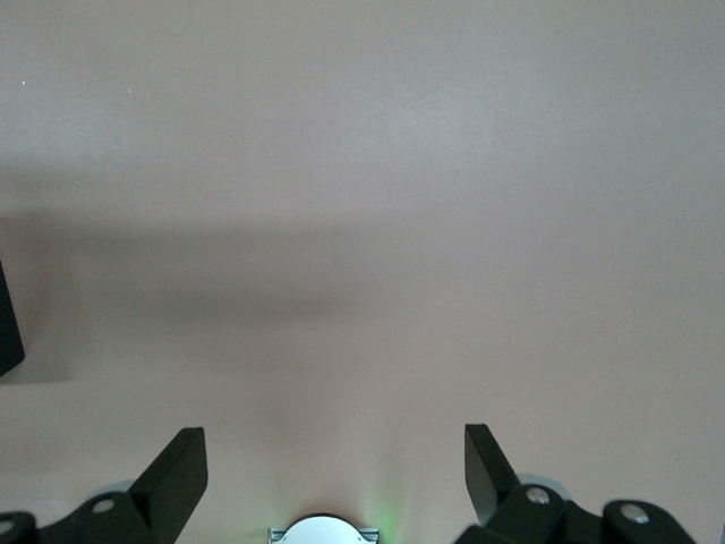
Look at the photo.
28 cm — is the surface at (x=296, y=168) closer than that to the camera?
nope
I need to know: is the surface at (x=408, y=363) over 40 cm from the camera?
yep
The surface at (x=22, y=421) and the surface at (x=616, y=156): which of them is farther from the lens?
surface at (x=22, y=421)
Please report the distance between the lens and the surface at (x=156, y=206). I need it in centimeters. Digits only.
61.0
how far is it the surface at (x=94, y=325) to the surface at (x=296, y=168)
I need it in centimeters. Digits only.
38.8
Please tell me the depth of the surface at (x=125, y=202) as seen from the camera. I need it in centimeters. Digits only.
60.9
